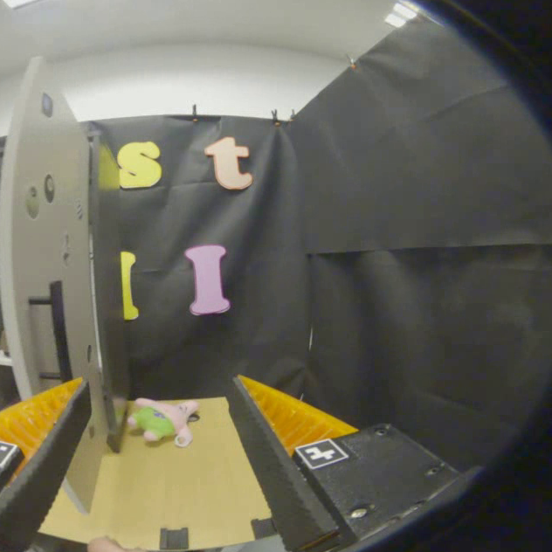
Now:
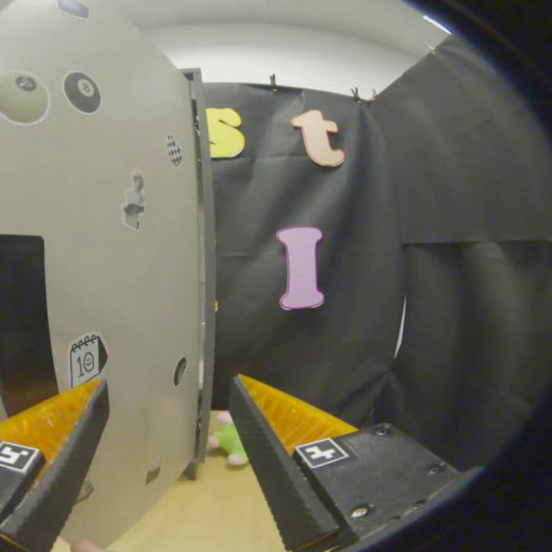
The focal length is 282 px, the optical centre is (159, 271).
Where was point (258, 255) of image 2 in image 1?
[171, 270]
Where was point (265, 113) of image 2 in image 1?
[183, 143]
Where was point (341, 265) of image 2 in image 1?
[247, 275]
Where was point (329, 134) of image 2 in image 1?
[240, 159]
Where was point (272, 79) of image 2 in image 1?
[193, 109]
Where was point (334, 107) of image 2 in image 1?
[248, 132]
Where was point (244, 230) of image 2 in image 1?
[158, 249]
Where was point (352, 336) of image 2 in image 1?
[262, 335]
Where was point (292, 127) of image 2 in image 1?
[205, 156]
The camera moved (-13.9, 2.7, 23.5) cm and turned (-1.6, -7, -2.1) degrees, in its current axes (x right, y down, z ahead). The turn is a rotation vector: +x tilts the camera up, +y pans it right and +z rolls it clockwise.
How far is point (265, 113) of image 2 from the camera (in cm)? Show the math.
In image 1: (183, 143)
Lens distortion: too large to triangulate
Depth ≈ 84.1 cm
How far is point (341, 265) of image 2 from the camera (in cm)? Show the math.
In image 1: (247, 275)
Lens distortion: too large to triangulate
Depth ≈ 80.6 cm
